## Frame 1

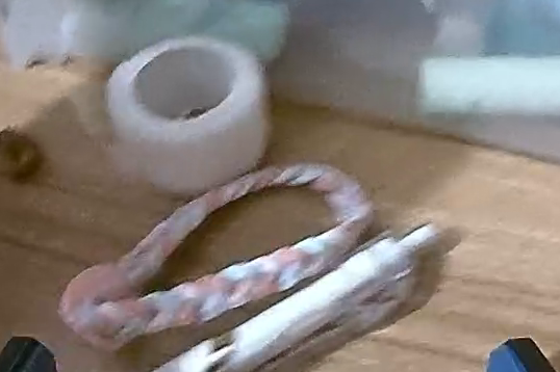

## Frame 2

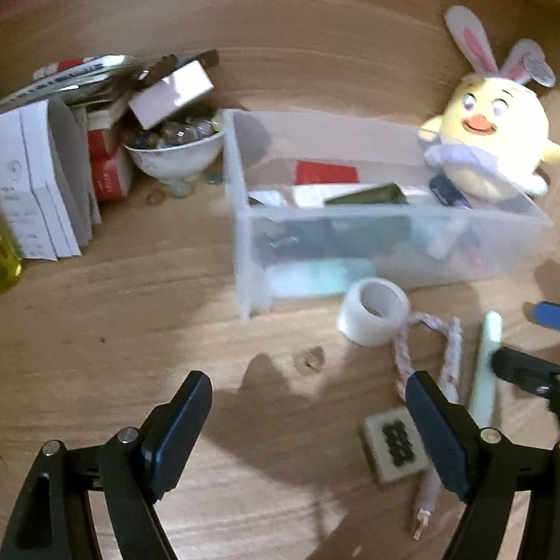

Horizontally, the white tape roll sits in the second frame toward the right.
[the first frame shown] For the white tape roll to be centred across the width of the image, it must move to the right.
